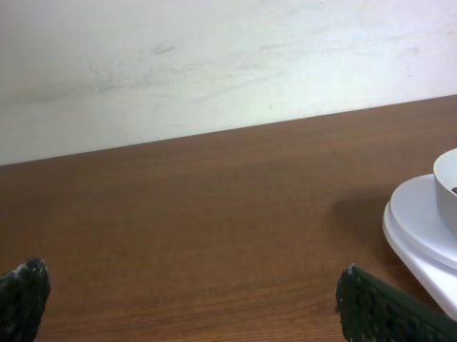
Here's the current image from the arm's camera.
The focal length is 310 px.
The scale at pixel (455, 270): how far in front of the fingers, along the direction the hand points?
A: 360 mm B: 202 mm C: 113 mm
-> C
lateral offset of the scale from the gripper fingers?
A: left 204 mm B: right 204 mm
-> B
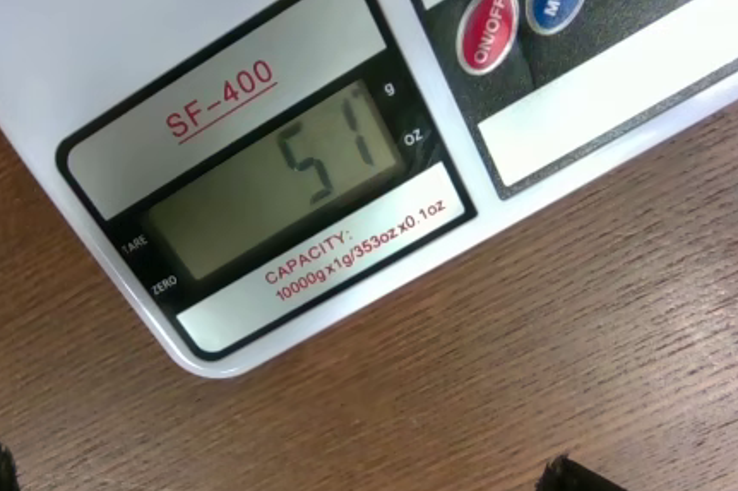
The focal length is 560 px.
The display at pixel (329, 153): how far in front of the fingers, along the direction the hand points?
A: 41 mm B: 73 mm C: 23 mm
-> A
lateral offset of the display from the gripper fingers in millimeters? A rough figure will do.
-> Right 9 mm
